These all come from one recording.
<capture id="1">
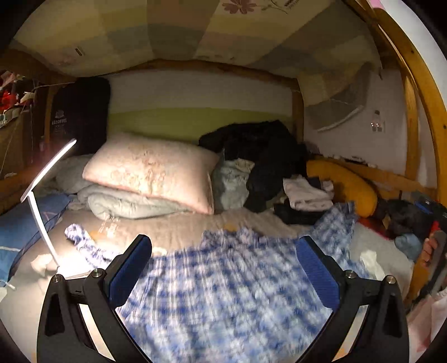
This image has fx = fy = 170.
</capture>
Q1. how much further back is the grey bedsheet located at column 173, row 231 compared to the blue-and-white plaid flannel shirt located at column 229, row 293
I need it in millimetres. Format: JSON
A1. {"result_mm": 286}

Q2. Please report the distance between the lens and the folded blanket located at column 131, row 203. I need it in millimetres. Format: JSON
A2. {"result_mm": 700}

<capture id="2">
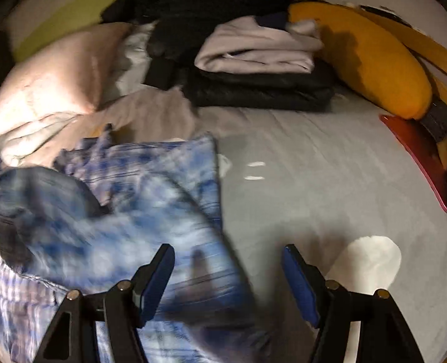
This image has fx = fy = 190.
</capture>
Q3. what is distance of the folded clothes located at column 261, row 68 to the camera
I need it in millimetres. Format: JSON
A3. {"result_mm": 290}

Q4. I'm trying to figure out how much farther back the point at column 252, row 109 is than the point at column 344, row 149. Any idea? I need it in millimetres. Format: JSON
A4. {"result_mm": 87}

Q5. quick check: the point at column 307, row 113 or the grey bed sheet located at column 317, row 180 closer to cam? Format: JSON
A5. {"result": "grey bed sheet located at column 317, row 180"}

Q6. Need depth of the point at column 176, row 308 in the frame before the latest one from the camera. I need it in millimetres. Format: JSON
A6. {"result_mm": 295}

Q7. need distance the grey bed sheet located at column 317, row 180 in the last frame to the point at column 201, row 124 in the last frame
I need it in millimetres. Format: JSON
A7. {"result_mm": 206}

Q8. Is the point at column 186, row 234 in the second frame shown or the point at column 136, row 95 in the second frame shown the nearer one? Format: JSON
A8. {"result": "point at column 186, row 234 in the second frame shown"}

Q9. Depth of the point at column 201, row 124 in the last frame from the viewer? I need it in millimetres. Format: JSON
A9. {"result_mm": 315}

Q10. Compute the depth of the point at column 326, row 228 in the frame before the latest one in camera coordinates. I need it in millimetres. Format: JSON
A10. {"result_mm": 562}

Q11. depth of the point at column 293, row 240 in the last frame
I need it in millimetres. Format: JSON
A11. {"result_mm": 167}

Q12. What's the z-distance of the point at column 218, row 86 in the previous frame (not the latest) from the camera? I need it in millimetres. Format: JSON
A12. {"result_mm": 1083}

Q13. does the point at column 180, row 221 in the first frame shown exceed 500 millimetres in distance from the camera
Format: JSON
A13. {"result": true}

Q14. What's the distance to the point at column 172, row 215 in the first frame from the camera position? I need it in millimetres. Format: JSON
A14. {"result_mm": 756}

